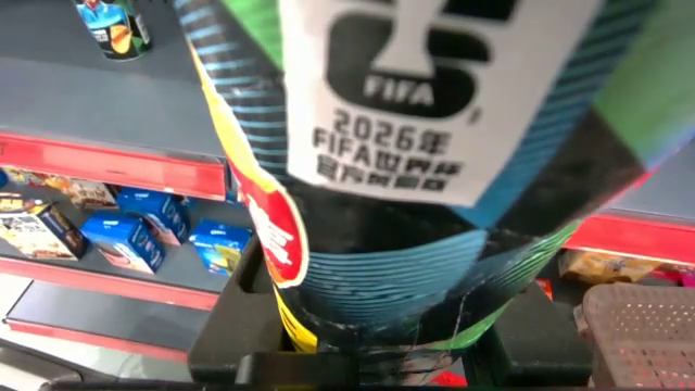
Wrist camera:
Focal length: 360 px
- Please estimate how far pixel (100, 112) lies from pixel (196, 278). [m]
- 0.376 m
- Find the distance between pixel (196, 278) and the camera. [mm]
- 694 mm
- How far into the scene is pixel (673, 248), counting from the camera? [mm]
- 345 mm
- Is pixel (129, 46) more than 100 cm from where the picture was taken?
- no
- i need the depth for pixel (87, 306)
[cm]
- 103.1 cm
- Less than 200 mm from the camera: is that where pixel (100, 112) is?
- no
